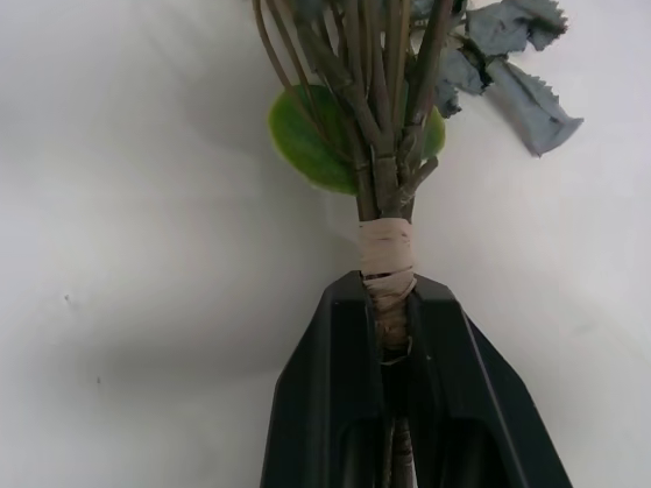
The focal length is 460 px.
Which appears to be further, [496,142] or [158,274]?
[496,142]

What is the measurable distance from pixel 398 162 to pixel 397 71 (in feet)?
0.056

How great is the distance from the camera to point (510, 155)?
14.5cm

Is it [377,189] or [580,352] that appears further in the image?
[580,352]

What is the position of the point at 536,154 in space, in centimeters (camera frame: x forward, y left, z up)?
(14.9, -6.9, 2.9)

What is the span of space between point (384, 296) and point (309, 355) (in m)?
0.022

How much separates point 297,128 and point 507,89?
0.269 feet

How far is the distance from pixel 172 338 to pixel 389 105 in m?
0.067

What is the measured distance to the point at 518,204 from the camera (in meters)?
0.142

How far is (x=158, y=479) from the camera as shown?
9.4 cm

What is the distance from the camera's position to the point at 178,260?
105 mm

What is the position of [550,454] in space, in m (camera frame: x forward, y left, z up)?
(0.059, -0.030, -0.028)

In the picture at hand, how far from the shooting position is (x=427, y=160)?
9.6 centimetres

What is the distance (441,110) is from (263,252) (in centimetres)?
6.7

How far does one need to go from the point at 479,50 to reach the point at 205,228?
9.7 centimetres

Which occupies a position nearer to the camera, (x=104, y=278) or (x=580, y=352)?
(x=104, y=278)

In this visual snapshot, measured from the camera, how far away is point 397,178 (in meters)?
0.089

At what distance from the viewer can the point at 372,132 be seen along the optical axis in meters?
0.087

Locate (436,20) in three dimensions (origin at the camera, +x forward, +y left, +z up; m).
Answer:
(0.087, -0.021, 0.043)

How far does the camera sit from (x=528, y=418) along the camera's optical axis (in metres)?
0.062

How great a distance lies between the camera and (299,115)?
0.320 feet
